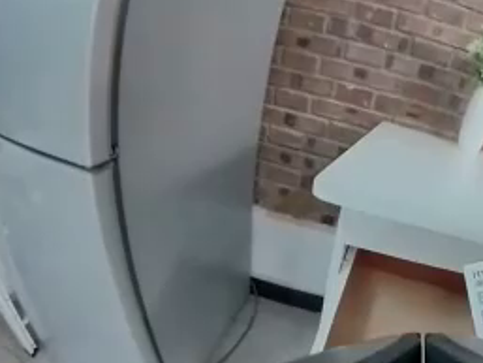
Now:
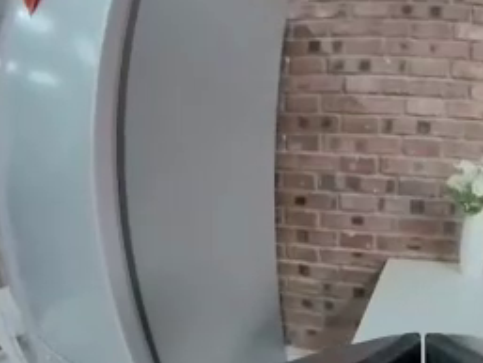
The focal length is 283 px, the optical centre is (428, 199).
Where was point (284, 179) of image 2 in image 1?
[291, 17]
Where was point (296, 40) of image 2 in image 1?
out of view
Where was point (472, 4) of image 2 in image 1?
out of view
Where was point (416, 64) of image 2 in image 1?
out of view
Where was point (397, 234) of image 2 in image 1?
[398, 96]
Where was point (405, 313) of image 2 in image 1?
[403, 150]
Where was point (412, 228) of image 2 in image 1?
[415, 94]
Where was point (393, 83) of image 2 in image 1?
out of view
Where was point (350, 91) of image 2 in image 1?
out of view
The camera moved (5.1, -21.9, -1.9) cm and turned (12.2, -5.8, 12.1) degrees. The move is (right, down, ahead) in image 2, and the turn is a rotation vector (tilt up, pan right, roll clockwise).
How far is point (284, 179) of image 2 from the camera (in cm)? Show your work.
Same point in image 1: (291, 17)
Lens distortion: too large to triangulate
Estimated depth: about 85.3 cm
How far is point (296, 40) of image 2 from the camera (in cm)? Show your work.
Same point in image 1: out of view, so can't triangulate
Estimated depth: about 78.7 cm
